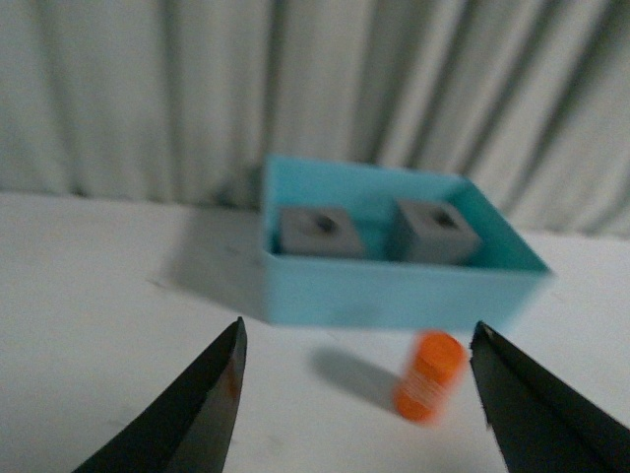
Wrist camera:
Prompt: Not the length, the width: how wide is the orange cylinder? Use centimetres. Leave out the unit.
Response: 4.1

